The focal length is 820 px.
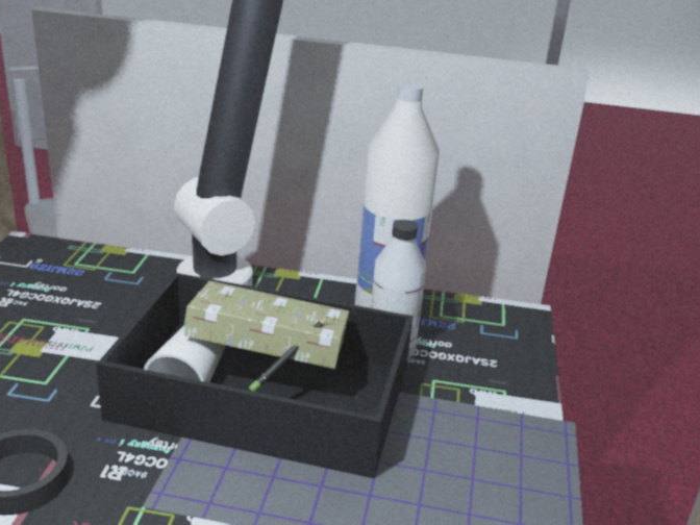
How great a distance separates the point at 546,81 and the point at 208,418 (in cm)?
68.3

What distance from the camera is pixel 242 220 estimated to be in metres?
1.056

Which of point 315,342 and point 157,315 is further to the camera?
point 157,315

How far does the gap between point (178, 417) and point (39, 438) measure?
5.40 inches

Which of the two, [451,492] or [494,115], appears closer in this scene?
[451,492]

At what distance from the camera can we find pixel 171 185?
4.435ft

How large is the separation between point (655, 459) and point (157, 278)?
65.65 inches

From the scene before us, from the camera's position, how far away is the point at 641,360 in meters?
2.690

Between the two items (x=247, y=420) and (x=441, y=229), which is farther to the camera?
(x=441, y=229)

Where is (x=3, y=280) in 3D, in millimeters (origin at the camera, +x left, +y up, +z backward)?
(468, -25, -1117)

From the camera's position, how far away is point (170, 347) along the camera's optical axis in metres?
0.892

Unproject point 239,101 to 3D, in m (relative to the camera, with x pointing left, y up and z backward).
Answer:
(0.134, 0.194, -0.993)

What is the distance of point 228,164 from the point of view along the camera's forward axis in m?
1.023

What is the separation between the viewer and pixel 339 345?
2.883 ft

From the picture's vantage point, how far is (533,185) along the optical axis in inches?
49.41

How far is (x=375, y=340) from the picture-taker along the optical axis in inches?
39.11

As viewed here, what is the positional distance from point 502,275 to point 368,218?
0.383 metres

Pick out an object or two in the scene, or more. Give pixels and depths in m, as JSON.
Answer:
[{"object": "pen", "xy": [280, 361], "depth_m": 0.874}, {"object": "box", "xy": [266, 323], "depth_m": 0.880}, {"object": "bottle", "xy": [397, 182], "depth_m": 0.990}]
